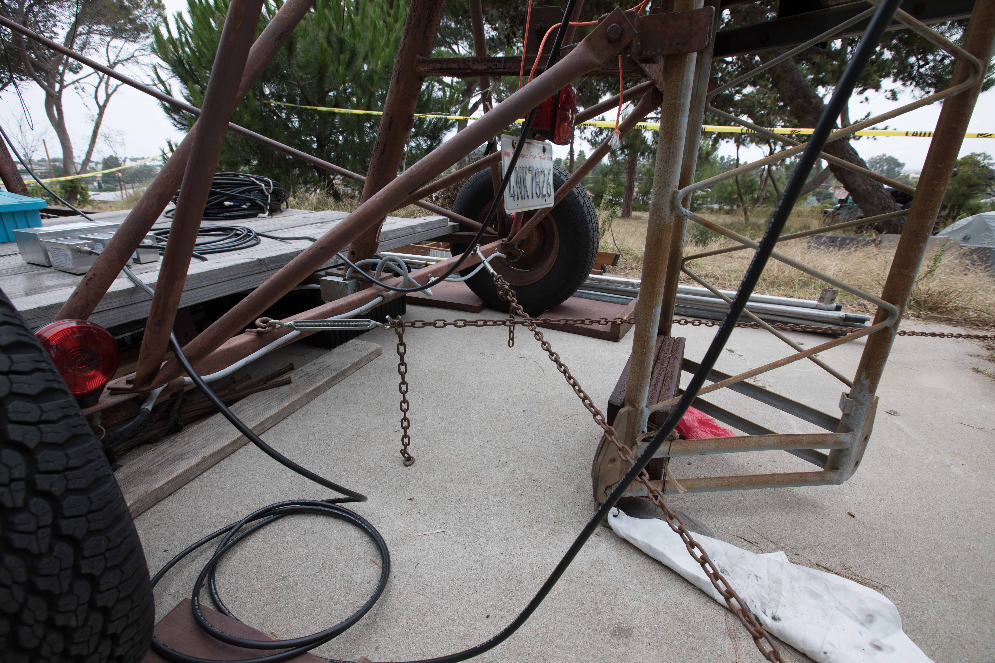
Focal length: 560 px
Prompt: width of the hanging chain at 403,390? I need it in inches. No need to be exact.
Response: 1

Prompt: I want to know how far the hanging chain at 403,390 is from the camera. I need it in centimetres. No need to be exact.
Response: 162

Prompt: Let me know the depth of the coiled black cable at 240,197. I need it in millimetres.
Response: 2577

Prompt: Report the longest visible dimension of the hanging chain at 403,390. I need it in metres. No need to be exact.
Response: 0.41

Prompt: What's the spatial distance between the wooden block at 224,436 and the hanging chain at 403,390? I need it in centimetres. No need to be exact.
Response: 51

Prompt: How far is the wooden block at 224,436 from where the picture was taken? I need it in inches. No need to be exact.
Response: 62

